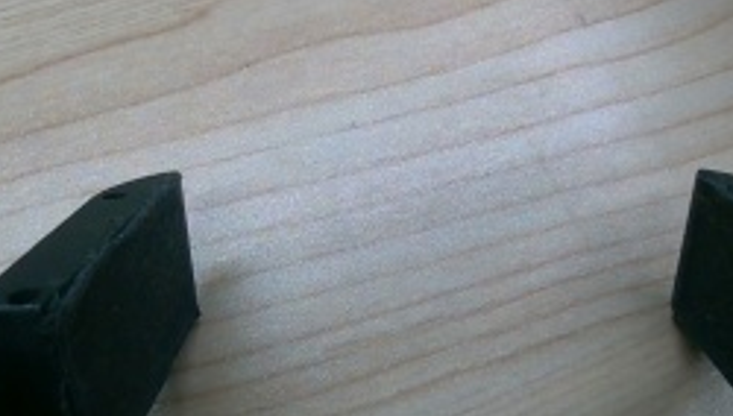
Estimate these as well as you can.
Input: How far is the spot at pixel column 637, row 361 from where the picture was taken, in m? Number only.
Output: 0.095
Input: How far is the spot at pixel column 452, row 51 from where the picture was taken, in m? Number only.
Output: 0.122
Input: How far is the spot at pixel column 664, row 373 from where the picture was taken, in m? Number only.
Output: 0.094
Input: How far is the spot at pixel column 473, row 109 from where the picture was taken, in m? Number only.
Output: 0.116
